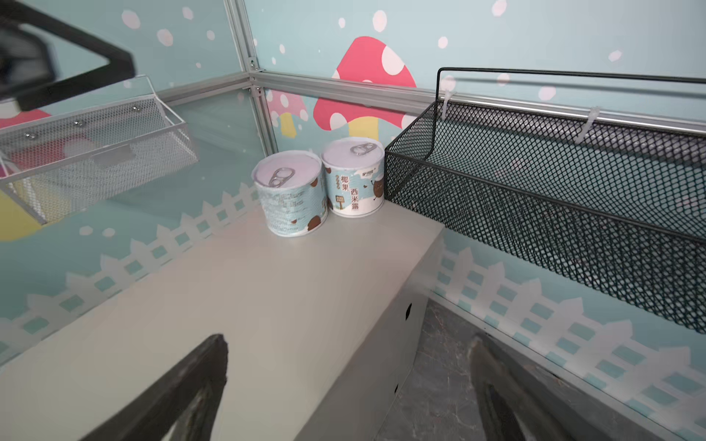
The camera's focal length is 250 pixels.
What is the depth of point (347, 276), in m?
0.234
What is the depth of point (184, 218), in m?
0.683
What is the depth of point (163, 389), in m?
0.065
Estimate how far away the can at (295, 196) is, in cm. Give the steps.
True size ≈ 9.3 cm
Opposite edges: (281, 152), (307, 233)
Size in pixels = √((307 - 281)² + (233 - 152)²) = 85 px
Depth = focal length × true size / size in pixels = 250 × 9.3 / 85 = 27.4 cm
